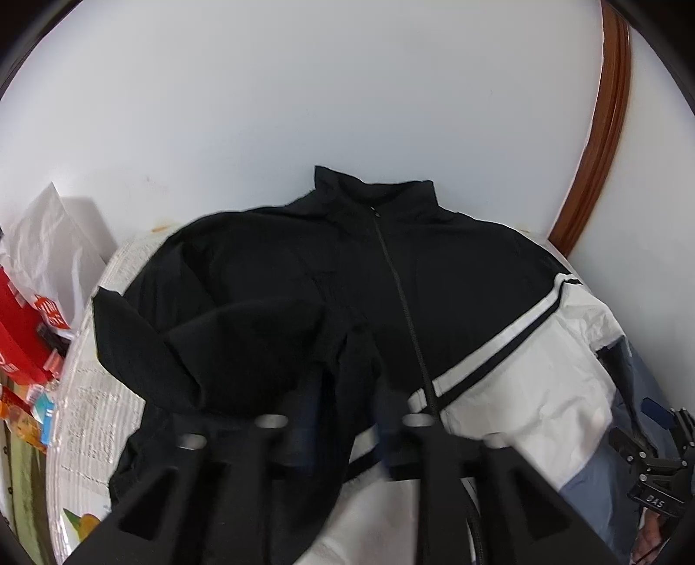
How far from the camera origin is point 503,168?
0.39m

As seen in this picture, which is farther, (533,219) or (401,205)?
(533,219)

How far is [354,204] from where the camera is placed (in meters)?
0.36

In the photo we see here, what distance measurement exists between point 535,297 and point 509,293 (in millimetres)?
49

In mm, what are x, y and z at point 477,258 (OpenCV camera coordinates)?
(198, -64, 355)

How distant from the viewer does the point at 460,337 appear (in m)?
0.28

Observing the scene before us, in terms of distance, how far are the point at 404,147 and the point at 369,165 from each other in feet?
0.20

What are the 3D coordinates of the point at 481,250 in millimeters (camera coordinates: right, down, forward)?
(212, -79, 364)

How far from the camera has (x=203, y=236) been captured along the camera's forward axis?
1.049 feet

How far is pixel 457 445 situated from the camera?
0.07m

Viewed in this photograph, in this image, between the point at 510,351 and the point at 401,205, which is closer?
the point at 510,351

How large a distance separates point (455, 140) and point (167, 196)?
0.47 meters

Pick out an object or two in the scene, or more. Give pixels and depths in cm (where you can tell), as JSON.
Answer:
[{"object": "jacket", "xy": [434, 283], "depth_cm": 32.9}, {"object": "black sleeve", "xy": [226, 343]}]

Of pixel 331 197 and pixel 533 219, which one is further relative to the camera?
pixel 533 219

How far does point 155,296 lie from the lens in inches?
9.12

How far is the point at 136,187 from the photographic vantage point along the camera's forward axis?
0.30m

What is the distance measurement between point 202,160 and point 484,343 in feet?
1.47

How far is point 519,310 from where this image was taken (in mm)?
304
